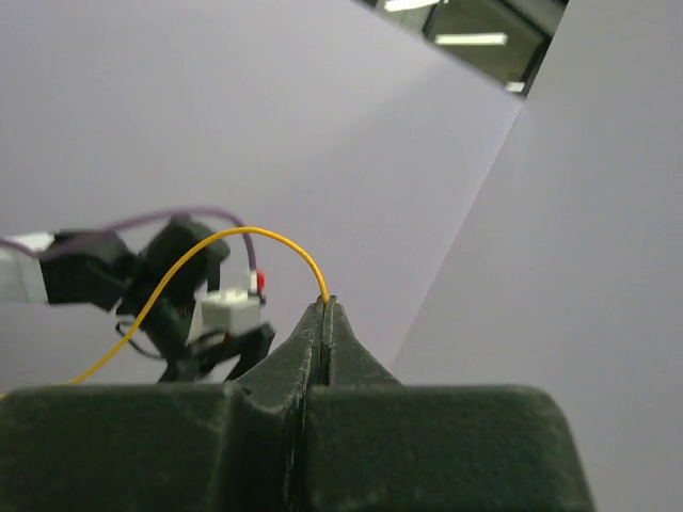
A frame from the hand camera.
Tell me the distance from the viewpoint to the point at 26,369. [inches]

about 30.2 inches

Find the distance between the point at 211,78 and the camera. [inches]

about 26.8 inches

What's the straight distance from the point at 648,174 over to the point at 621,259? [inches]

about 5.3 inches

